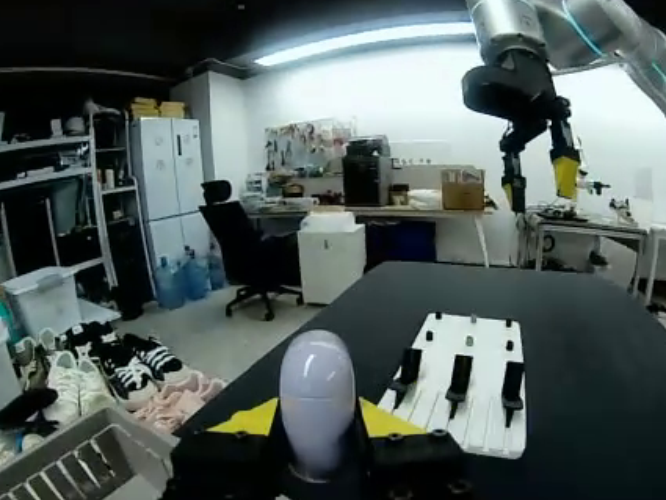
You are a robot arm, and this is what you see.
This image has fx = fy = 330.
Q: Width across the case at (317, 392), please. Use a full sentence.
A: The case at (317, 392) is roughly 2.3 cm across.
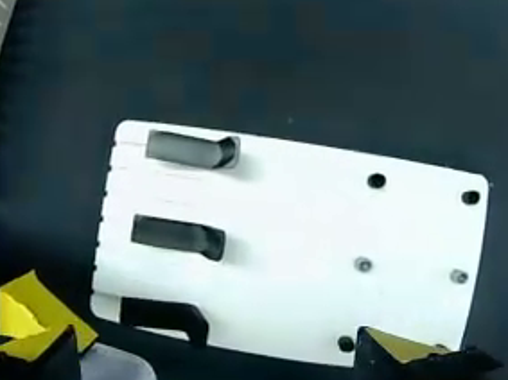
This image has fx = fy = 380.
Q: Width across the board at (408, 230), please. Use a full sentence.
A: The board at (408, 230) is roughly 15.8 cm across.
